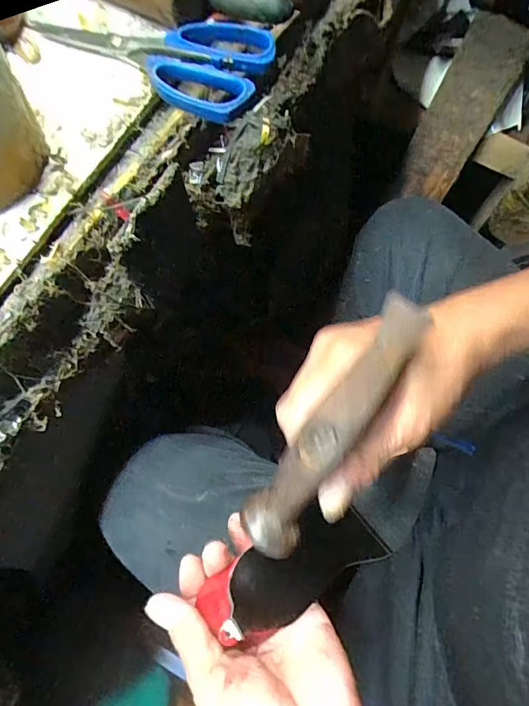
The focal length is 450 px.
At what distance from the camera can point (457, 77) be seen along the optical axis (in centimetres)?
62.6

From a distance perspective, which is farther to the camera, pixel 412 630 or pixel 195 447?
pixel 195 447

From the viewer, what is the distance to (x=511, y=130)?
688 mm

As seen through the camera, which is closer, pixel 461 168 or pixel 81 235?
pixel 81 235

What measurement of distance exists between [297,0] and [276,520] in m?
0.38

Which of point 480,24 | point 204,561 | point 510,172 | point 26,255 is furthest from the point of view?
point 510,172

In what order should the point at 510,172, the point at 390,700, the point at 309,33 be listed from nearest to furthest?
1. the point at 390,700
2. the point at 309,33
3. the point at 510,172

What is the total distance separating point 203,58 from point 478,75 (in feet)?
1.61

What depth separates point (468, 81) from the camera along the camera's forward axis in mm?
625

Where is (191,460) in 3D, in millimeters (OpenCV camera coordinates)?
(-62, 92, 385)

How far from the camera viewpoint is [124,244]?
26.6cm

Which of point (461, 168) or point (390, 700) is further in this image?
point (461, 168)

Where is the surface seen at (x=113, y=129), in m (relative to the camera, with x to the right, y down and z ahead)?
(-0.098, -0.146, 0.296)

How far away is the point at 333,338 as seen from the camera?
25.1 centimetres

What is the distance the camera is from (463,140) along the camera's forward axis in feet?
2.19

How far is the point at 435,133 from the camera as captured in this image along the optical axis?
2.189 feet

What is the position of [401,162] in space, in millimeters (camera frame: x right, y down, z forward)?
(203, -282, 673)

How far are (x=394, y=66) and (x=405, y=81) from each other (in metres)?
0.05

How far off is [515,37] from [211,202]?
593 millimetres

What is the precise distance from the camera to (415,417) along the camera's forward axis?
0.23 meters

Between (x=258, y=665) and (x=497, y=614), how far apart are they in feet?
0.44

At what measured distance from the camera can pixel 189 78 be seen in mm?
312

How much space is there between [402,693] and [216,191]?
1.277 ft
